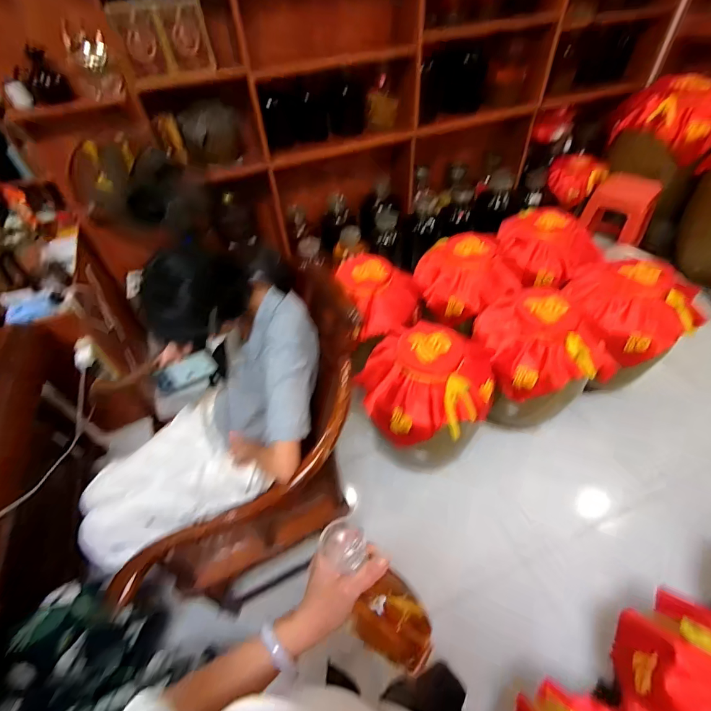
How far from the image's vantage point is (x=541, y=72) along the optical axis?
187.2 cm

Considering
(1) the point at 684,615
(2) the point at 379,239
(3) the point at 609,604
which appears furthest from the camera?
(2) the point at 379,239

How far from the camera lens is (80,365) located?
1.309 m

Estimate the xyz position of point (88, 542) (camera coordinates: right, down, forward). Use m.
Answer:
(-0.634, 0.444, 0.910)

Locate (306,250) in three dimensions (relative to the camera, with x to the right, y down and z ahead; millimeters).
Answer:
(-250, -540, 1969)

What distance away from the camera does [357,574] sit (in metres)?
0.386

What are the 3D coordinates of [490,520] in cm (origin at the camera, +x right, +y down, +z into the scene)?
(45.7, 56.0, 129.9)

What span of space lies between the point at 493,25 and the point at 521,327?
146.8cm

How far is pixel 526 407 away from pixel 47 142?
207.9cm

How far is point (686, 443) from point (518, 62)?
1.863 meters

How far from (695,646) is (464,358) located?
801 mm

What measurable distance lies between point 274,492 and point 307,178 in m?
1.726

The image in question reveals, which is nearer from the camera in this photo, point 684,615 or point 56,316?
point 684,615

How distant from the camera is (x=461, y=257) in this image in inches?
59.82

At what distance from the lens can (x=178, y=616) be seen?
3.785ft

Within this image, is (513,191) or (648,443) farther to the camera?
(513,191)

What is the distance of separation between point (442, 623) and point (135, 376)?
1.194 meters

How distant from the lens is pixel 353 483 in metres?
1.506

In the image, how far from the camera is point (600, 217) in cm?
209.5

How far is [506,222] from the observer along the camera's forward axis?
173.0cm

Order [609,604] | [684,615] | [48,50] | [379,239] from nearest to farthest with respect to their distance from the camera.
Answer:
[684,615] < [609,604] < [48,50] < [379,239]

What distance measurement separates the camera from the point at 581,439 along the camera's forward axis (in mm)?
1642
